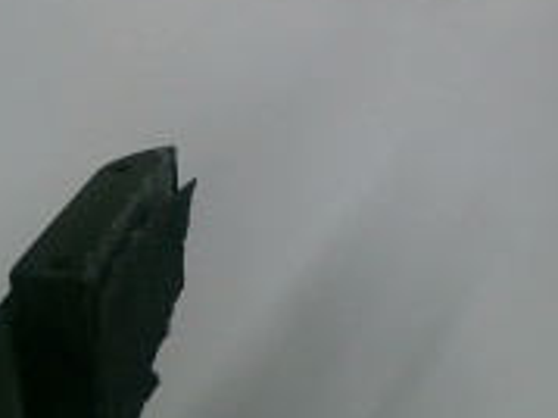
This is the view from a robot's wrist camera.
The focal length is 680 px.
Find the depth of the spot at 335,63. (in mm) I'd say 244 millimeters.
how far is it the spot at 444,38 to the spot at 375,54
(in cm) My estimate is 2.9 centimeters.
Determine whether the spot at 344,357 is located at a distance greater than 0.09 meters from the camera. yes
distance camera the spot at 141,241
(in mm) It's 84 millimeters away.
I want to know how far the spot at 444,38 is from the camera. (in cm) Approximately 25.3 centimeters.
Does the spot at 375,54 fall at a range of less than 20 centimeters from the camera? no
